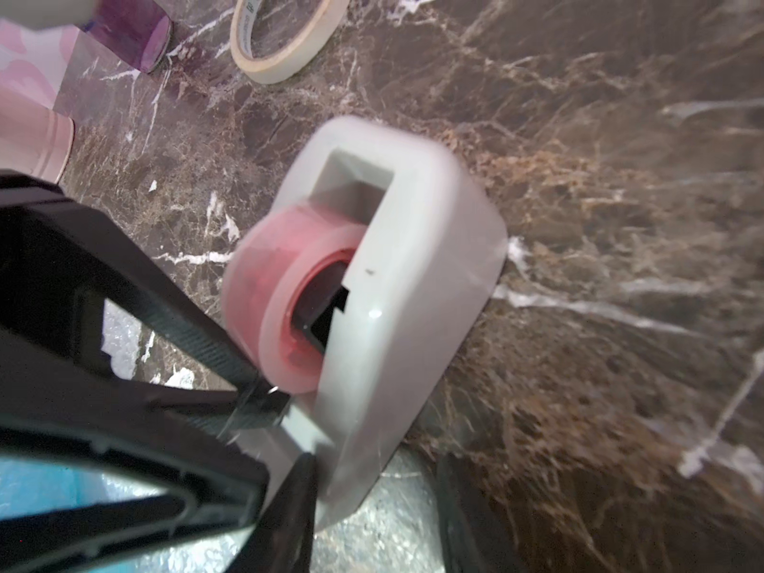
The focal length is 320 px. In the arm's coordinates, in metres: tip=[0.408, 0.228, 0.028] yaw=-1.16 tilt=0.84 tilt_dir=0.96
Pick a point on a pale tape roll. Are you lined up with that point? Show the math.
Pale tape roll: at (269, 70)
Spot straight below the gripper: (397, 459)
Gap right in the picture: about -0.077 m
Gap up in the picture: about 0.179 m
Picture right, in the arm's axes = (cos(yaw), sin(yaw)) = (cos(-1.16), sin(-1.16)) = (0.399, -0.917)
Picture up, in the arm's axes = (-sin(yaw), cos(yaw)) = (0.917, 0.399)
Move = gap right * picture right + gap up * picture up = -0.077 * (0.399, -0.917) + 0.179 * (0.917, 0.399) = (0.133, 0.142) m
Goal = tip + move = (0.408, 0.228) + (0.133, 0.142) = (0.541, 0.370) m
Distance to move = sqrt(0.133^2 + 0.142^2) = 0.195 m
Lined up (within 0.02 m)? 0.195 >= 0.02, so no
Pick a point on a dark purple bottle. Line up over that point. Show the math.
Dark purple bottle: at (128, 25)
Spot straight below the gripper: (397, 459)
Gap right in the picture: about -0.227 m
Gap up in the picture: about 0.276 m
Picture right, in the arm's axes = (cos(yaw), sin(yaw)) = (cos(-1.16), sin(-1.16)) = (0.399, -0.917)
Picture up, in the arm's axes = (-sin(yaw), cos(yaw)) = (0.917, 0.399)
Move = gap right * picture right + gap up * picture up = -0.227 * (0.399, -0.917) + 0.276 * (0.917, 0.399) = (0.163, 0.318) m
Goal = tip + move = (0.408, 0.228) + (0.163, 0.318) = (0.571, 0.546) m
Distance to move = sqrt(0.163^2 + 0.318^2) = 0.357 m
Lined up before the move (within 0.02 m)? 0.357 >= 0.02, so no
